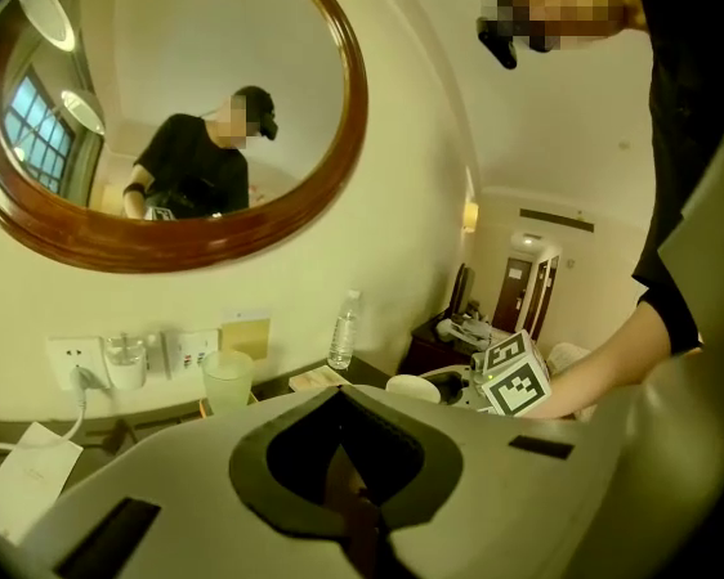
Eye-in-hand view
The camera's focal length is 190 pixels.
the surface at (226, 237)/the surface at (412, 209) farther from lens: the surface at (412, 209)
direct distance the surface at (509, 281)–the surface at (488, 130): 288.4 cm
more distant of the surface at (509, 281) / the surface at (488, 130): the surface at (509, 281)
range the surface at (160, 237) to the surface at (412, 209): 86.0 cm
estimated depth of the surface at (160, 237): 16.7 cm
